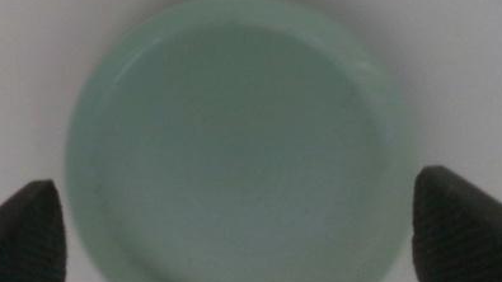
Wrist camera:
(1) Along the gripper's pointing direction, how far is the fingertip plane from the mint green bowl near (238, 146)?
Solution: Close to 178 millimetres.
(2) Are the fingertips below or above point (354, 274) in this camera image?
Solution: The fingertips appear above point (354, 274) in the camera image.
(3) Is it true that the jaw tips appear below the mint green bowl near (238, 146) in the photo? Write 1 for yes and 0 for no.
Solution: 1.
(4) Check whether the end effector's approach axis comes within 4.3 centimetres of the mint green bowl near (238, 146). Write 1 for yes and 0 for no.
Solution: 0
